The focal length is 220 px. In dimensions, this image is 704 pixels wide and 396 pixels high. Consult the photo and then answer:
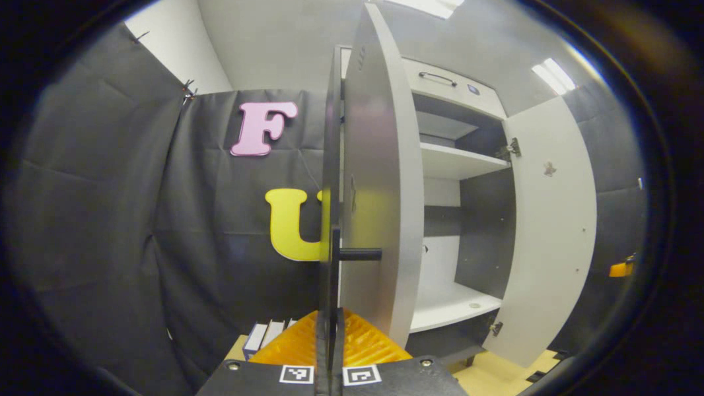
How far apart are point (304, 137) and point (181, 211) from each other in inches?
22.47

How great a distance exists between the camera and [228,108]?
2.455 ft

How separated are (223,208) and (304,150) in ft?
1.255

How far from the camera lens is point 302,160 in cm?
75.0

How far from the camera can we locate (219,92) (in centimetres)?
76.2

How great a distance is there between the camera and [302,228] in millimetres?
678

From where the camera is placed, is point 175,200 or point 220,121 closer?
point 175,200

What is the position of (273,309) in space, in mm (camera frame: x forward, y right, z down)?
(579, -256, 427)

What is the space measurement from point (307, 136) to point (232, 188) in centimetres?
36.5

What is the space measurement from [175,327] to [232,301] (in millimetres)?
322

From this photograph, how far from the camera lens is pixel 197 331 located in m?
0.465

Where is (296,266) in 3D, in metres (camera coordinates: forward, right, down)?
(0.637, -0.179, 0.256)

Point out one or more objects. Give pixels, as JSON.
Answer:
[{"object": "shoe cabinet", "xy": [458, 166]}]

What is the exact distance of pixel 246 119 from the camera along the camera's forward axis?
747mm

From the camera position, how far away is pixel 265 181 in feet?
2.295

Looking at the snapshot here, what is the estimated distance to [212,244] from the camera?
0.588 m

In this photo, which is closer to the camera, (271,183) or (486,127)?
(486,127)

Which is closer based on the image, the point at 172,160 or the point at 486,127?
the point at 486,127
